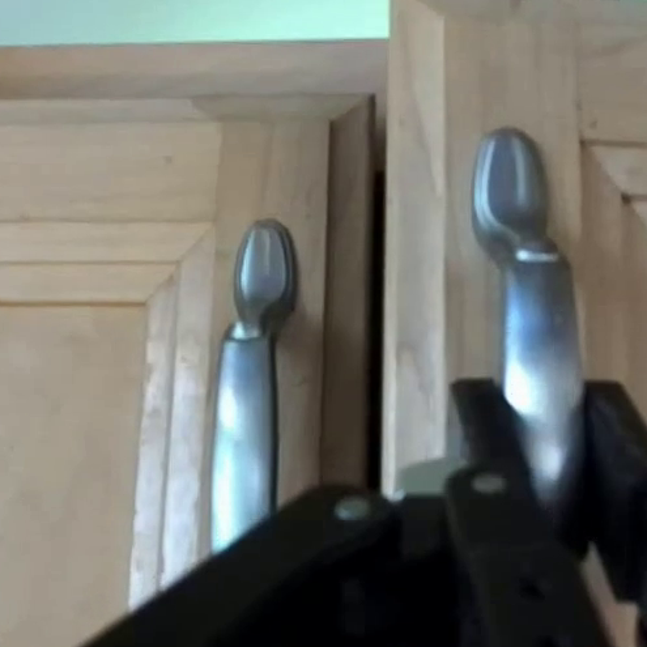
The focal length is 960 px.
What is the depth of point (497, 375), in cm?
16.9
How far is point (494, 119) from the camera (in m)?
0.201
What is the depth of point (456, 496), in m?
0.125
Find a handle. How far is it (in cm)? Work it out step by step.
Location: (541, 381)
Edges: (502, 330), (575, 316)
Size in the image = sqrt((575 - 502)**2 + (330 - 316)**2) = 74 px
True size ~ 1.3 cm
Distance from the camera = focal length * true size / size in the image = 960 * 1.3 / 74 = 16.9 cm
